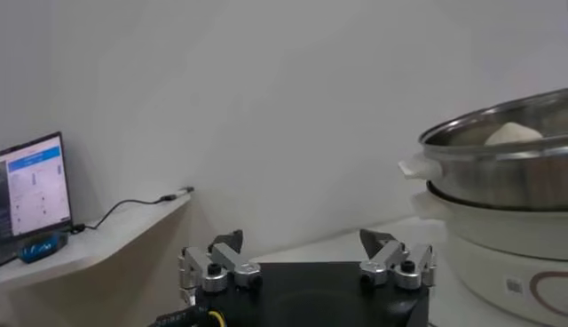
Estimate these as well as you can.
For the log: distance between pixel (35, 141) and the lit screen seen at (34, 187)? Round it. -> 12 cm
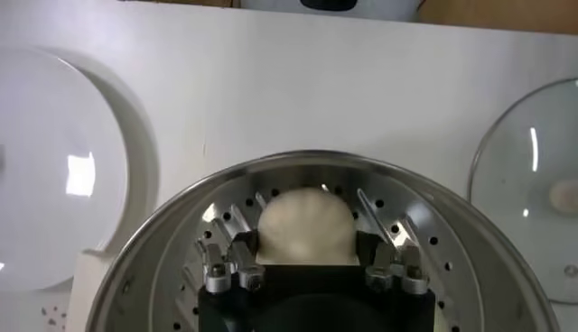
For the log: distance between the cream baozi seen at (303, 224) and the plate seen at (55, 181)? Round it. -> 38 cm
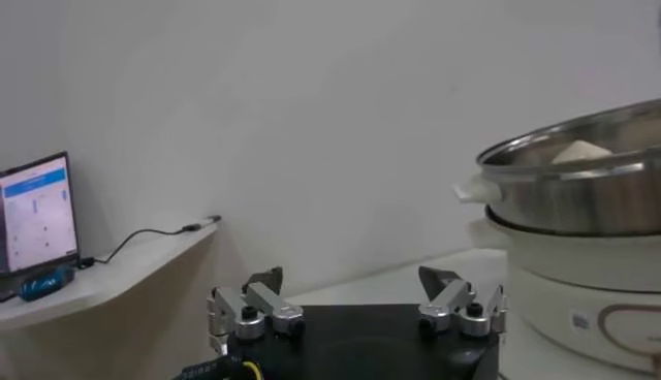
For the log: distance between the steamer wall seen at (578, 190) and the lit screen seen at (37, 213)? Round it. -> 99 cm
